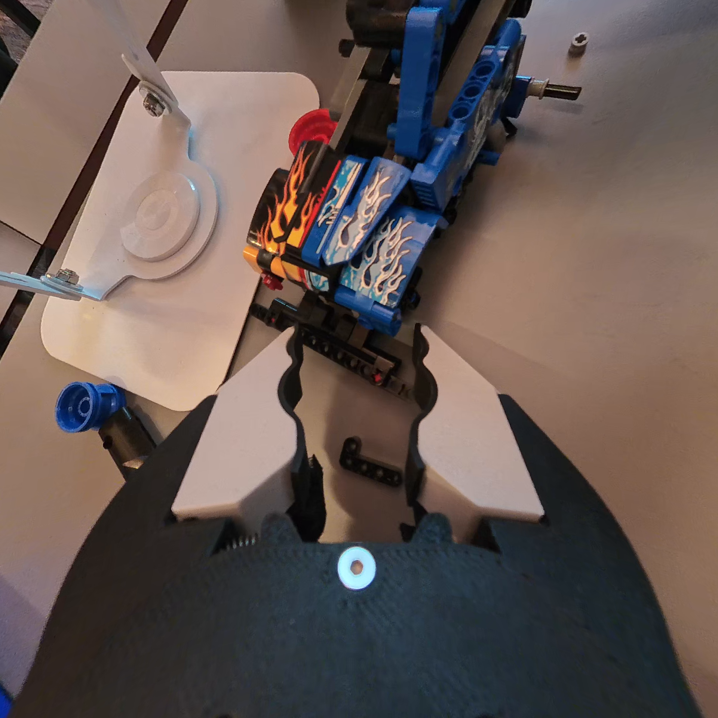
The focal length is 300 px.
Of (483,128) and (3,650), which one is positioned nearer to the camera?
(483,128)

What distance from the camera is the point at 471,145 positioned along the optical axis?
10.4cm

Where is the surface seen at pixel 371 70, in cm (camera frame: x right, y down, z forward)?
(0.5, -10.3, 10.7)

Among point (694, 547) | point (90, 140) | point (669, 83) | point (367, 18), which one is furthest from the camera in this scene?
point (90, 140)

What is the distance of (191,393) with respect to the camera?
0.181 metres

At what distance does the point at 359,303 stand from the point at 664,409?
0.433 feet

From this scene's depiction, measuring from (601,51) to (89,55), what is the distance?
38.7 centimetres

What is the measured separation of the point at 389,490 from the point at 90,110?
374 mm

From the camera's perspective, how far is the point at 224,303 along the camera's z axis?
184mm

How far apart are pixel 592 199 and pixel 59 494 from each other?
1.162 feet

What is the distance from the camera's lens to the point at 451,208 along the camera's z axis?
132mm

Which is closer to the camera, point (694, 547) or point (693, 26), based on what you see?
point (694, 547)

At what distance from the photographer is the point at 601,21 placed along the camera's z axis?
0.500 ft

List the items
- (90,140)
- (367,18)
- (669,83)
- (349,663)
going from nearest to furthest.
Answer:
(349,663), (367,18), (669,83), (90,140)

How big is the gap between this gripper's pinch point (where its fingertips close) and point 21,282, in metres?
0.187

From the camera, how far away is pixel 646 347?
0.128 metres

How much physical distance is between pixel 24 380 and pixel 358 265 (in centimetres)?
27.9

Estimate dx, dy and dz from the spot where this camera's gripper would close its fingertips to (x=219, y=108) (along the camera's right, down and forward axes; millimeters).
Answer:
(-96, -157, 56)

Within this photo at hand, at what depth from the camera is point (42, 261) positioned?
0.784 ft

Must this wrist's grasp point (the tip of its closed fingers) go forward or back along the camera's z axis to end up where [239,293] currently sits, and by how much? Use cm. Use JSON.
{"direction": "forward", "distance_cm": 3.0}

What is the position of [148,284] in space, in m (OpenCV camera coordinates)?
(-0.141, -0.050, 0.201)

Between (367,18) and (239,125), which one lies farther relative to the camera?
(239,125)

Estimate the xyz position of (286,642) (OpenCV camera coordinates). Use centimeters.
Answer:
(-1.0, 3.9, 4.1)

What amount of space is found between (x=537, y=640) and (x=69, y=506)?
0.269m

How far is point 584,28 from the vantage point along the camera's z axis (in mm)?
154

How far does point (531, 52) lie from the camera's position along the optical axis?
16.0 centimetres

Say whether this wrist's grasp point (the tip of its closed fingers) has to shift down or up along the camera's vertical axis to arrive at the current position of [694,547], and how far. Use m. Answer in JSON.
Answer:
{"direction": "down", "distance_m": 0.087}
